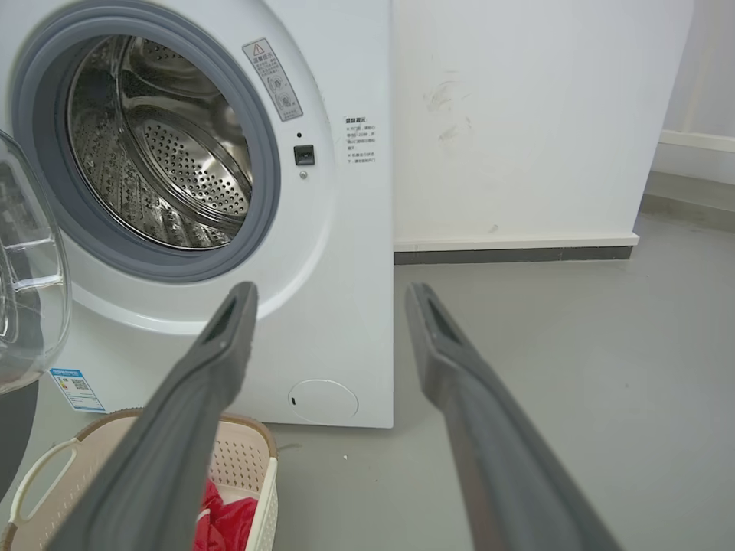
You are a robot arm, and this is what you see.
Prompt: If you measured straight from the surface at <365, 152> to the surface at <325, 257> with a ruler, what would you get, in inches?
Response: 5.5 in.

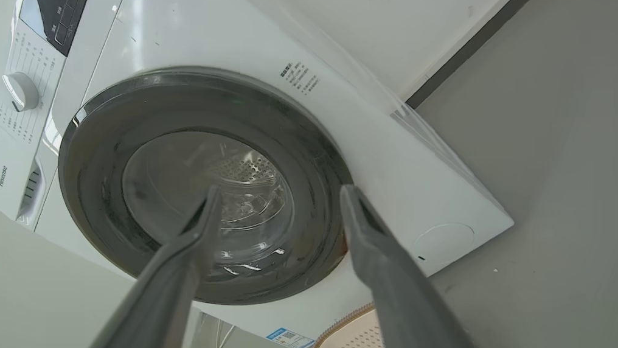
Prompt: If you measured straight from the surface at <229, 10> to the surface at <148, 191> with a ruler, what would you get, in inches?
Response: 14.0 in.

